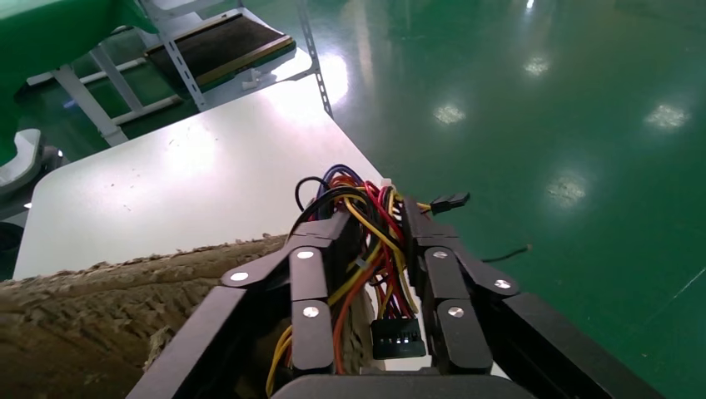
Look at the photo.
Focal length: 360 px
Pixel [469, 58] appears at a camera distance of 2.07 meters.
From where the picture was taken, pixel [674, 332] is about 0.97 meters away.
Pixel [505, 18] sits 2.34 meters from the camera.
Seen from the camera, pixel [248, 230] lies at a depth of 0.55 meters.
